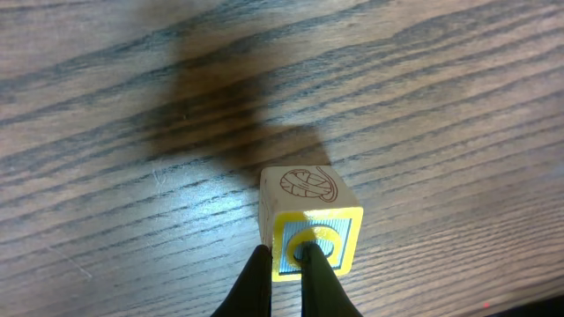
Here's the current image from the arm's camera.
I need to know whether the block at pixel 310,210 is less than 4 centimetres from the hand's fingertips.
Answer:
Yes.
